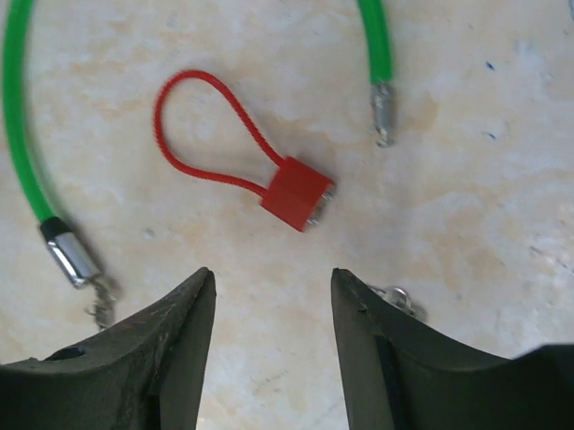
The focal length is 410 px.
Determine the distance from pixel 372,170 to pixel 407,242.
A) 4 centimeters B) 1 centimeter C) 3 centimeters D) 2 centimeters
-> A)
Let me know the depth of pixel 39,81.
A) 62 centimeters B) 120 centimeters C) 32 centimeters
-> C)
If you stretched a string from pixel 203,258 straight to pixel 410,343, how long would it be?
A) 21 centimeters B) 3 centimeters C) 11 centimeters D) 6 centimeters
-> A)
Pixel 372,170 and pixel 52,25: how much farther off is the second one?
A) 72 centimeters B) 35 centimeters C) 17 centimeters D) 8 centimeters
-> D)
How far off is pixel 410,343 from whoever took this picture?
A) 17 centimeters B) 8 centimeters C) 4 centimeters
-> B)
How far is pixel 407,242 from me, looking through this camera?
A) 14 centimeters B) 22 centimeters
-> B)
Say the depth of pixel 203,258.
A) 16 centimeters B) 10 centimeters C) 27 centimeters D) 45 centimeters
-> C)
